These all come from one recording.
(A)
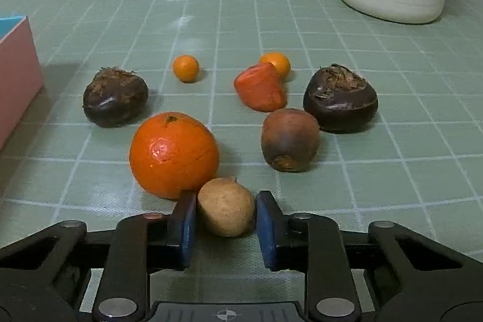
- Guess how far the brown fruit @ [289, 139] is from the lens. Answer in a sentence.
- The image puts the brown fruit @ [289, 139] at a depth of 175 millimeters.
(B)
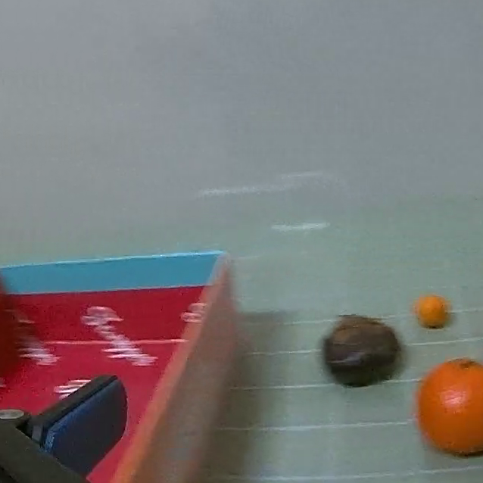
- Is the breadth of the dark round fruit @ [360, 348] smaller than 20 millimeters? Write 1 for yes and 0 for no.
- 0
